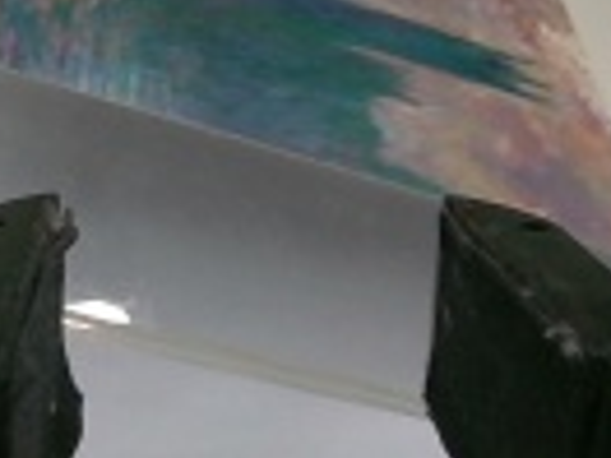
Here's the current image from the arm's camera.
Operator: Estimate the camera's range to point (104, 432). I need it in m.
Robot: 0.178 metres
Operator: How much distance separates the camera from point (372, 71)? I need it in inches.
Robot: 8.1 inches
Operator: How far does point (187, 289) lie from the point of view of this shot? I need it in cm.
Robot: 14.7 centimetres
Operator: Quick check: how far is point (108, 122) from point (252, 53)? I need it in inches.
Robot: 1.5 inches
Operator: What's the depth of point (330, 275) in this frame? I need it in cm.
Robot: 16.0 centimetres
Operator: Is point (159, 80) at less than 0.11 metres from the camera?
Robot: no
